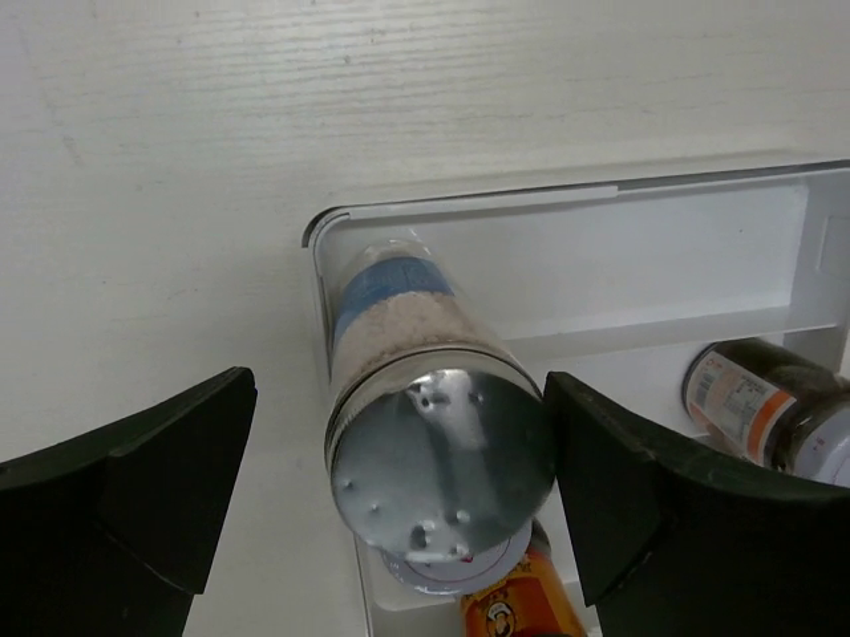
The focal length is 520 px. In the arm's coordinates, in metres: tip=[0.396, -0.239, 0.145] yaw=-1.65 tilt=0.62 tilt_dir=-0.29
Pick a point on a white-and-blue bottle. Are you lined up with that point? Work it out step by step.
White-and-blue bottle: pixel (400, 333)
Going straight down, the gripper lands at: (396, 382)
Offset right in the image ≈ 0.002 m
Offset up in the image ≈ 0.014 m
Image right, in the arm's axes = (cos(yaw), sin(yaw)) = (cos(-1.65), sin(-1.65)) = (-0.079, -0.997)
Image up, in the arm's axes = (-sin(yaw), cos(yaw)) = (0.997, -0.079)
Move = offset right × image right + offset up × image up = 0.002 × (-0.079, -0.997) + 0.014 × (0.997, -0.079) = (0.014, -0.003) m
Target = tip + move = (0.396, -0.239) + (0.014, -0.003) = (0.410, -0.242) m
Distance to move = √(0.014² + (-0.003)²) = 0.014 m
Lined up (within 0.02 m)? 0.014 < 0.02, so yes
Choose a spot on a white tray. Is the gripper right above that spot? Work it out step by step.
White tray: pixel (558, 199)
Going straight down, the gripper lands at: (396, 382)
Offset right in the image ≈ 0.078 m
Offset up in the image ≈ 0.047 m
Image right, in the arm's axes = (cos(yaw), sin(yaw)) = (cos(-1.65), sin(-1.65)) = (-0.079, -0.997)
Image up, in the arm's axes = (-sin(yaw), cos(yaw)) = (0.997, -0.079)
Move = offset right × image right + offset up × image up = 0.078 × (-0.079, -0.997) + 0.047 × (0.997, -0.079) = (0.041, -0.081) m
Target = tip + move = (0.396, -0.239) + (0.041, -0.081) = (0.437, -0.320) m
Distance to move = √(0.041² + (-0.081)²) = 0.091 m
Lined up (within 0.02 m)? 0.091 ≥ 0.02, so no
